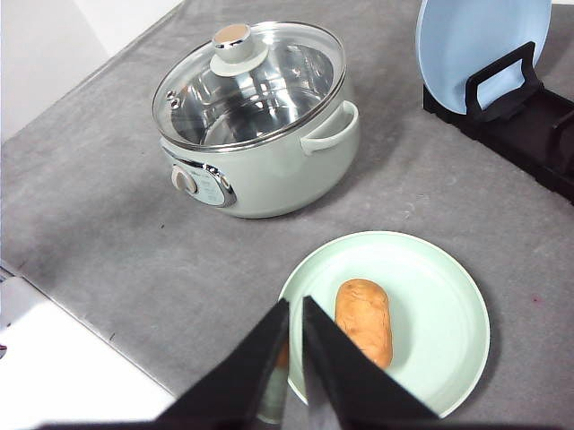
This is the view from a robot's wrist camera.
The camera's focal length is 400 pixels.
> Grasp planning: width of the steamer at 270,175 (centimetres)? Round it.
22cm
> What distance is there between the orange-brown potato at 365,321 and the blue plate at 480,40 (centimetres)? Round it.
39cm
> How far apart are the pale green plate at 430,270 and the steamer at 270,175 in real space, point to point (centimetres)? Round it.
20cm
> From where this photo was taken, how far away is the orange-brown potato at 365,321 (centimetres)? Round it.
36cm
